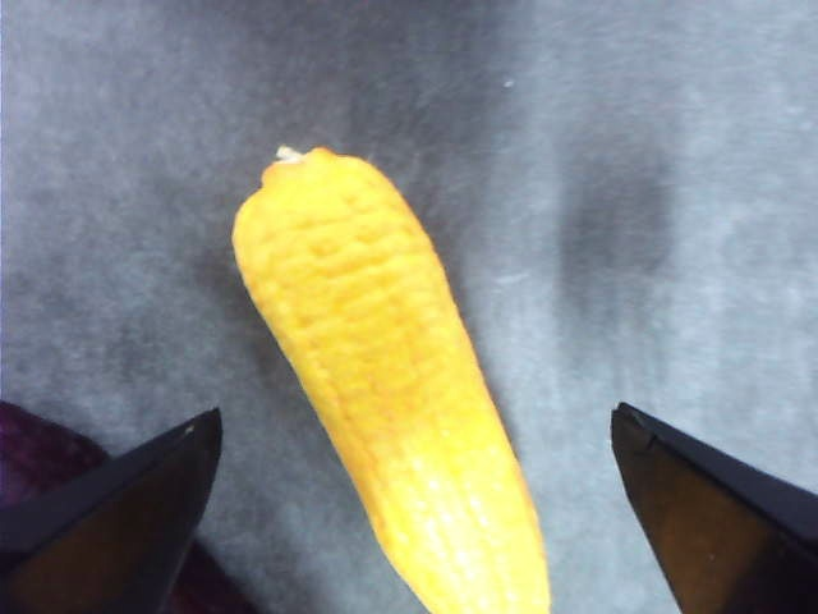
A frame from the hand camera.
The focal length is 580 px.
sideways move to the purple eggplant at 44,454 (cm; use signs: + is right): -9
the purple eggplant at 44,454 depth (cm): 14
